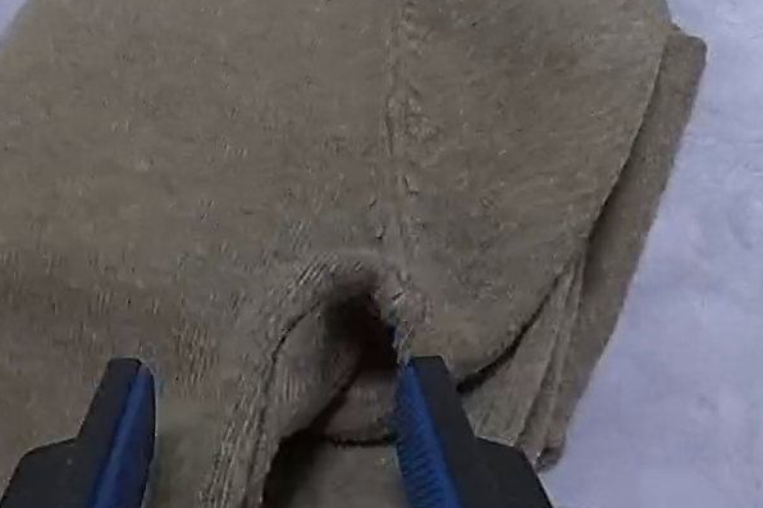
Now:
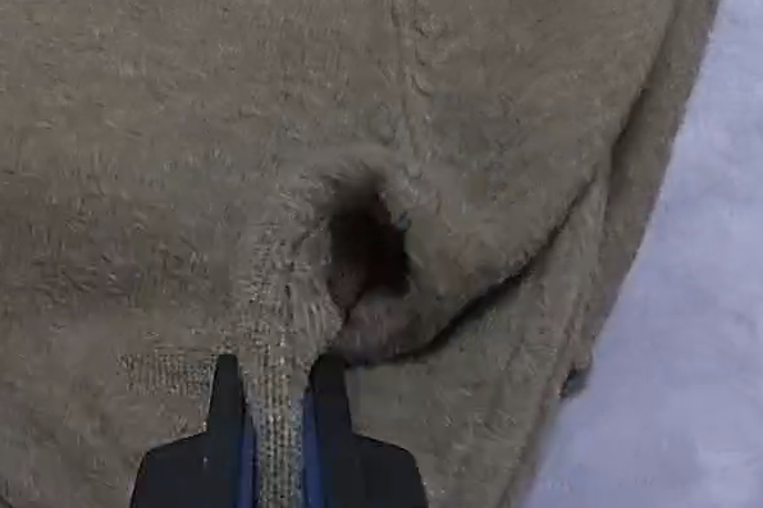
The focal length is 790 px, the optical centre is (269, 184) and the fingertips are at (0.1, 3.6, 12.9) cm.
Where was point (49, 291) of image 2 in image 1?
[69, 368]
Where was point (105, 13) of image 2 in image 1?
[120, 108]
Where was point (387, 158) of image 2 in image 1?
[380, 259]
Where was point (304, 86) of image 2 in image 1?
[304, 186]
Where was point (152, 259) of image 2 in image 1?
[165, 343]
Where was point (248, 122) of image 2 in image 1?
[253, 218]
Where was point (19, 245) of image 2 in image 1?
[41, 323]
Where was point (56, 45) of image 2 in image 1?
[74, 138]
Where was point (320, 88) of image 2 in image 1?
[319, 189]
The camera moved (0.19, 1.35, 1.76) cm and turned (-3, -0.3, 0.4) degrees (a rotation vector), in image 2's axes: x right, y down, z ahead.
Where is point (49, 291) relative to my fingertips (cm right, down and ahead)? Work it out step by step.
Same point in image 1: (69, 368)
Lens distortion: too large to triangulate
Depth by eye ≈ 17.6 cm
Right of the camera ≈ -5.1 cm
Down from the camera ≈ 2.5 cm
From the fingertips = (right, down, depth) - fingertips = (-5.1, 2.5, 17.6) - (0.1, 3.6, 12.9) = (-5.2, -1.1, 4.7) cm
Would closing now pinch that exact spot? no
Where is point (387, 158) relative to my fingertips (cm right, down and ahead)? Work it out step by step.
Same point in image 1: (380, 259)
Lens distortion: small
Corrected for the turn = (380, 259) rotated by (3, 0.3, -0.4) degrees = (384, 217)
Disparity in y = 217 - 158 = 59 px
Pixels from centre = 217 - 184 = 33 px
Depth = (focal length × move down - pixels from centre × move ahead) / disparity = (790 × 1.35 - 33 × 1.76) / 59 = (1066.5 - 58.08) / 59 = 1008.42 / 59 = 17.1 cm
Right of the camera = (x - centre x) × depth / focal length = (387 - 269) × 17.1 / 790 = 2.6 cm
Down from the camera = (y - centre y) × depth / focal length = (158 - 184) × 17.1 / 790 = -0.6 cm
From the fingertips = (right, down, depth) - fingertips = (2.6, -0.6, 17.1) - (0.1, 3.6, 12.9) = (2.5, -4.2, 4.2) cm
Would closing now pinch that exact spot? no
